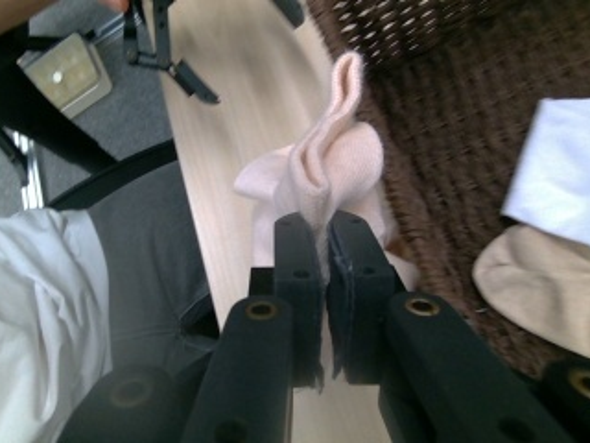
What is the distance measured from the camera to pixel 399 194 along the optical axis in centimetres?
18.3

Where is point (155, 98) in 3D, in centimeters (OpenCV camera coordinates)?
(-45.7, -40.3, 129.6)

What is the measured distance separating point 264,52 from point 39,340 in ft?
1.099

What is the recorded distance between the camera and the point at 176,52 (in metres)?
0.396

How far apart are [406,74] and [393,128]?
4.4cm

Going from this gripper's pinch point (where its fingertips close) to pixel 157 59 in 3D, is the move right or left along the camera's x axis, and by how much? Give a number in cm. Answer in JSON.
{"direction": "left", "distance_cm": 10.2}

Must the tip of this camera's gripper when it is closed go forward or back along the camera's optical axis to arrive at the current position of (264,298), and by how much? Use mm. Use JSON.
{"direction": "back", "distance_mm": 38}

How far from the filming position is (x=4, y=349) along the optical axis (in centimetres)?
33.4

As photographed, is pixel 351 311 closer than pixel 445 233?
Yes

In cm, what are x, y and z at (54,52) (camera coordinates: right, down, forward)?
(-84.7, -59.5, 137.2)

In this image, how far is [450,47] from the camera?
303 mm

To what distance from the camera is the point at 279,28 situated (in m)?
0.360

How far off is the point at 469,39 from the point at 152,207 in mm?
353

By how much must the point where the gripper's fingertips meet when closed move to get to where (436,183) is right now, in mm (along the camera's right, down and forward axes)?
(94, -33, 173)

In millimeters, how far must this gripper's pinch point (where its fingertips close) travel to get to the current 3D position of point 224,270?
228

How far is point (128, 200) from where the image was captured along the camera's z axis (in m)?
0.471

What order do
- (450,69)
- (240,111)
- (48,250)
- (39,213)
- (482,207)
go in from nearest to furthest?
(482,207) → (450,69) → (240,111) → (48,250) → (39,213)

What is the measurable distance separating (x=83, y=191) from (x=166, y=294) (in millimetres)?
295

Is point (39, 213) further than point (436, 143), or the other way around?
point (39, 213)

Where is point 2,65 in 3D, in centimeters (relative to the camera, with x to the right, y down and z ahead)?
(-31.1, -16.6, 41.2)

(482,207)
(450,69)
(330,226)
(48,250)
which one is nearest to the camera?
(330,226)

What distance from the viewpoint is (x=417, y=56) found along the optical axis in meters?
0.307

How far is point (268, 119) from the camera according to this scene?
1.132 feet

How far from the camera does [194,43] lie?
15.36 inches

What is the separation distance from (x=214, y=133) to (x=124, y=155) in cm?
105.8

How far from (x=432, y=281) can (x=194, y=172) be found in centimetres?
24.8

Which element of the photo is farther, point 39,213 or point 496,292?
point 39,213
